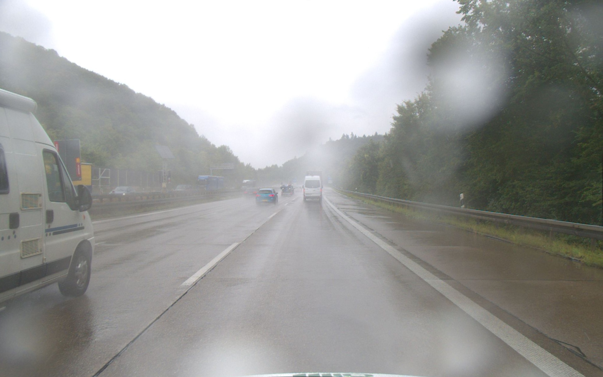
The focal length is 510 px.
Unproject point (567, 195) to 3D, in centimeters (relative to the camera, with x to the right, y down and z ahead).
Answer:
(1027, 38, 1995)

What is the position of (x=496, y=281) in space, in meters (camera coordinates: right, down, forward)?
(3.05, 1.47, 8.18)

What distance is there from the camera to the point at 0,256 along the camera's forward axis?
5.04 metres

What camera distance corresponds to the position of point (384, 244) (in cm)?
1359

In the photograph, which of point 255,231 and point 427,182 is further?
point 427,182

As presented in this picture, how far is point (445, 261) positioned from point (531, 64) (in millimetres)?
14001

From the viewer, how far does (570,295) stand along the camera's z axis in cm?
713

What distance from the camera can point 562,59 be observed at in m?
18.8

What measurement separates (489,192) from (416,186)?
58.5ft

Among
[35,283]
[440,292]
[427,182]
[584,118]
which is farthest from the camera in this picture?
[427,182]

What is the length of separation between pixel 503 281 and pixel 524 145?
652 inches

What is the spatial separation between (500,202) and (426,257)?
1498 centimetres

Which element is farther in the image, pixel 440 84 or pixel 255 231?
pixel 440 84

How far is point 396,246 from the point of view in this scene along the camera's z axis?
42.6 feet

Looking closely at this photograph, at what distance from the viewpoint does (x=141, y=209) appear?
31.3 meters

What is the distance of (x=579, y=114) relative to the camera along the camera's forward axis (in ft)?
66.8

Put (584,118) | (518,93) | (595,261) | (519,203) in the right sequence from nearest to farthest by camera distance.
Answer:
(595,261), (584,118), (518,93), (519,203)

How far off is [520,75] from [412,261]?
16493 millimetres

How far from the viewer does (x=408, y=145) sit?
45685 mm

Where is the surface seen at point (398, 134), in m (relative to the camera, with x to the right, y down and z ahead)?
(8.40, -4.41, 46.44)

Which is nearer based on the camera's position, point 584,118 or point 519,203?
point 584,118

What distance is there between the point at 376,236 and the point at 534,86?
10444 mm

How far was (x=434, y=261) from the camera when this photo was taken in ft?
33.5
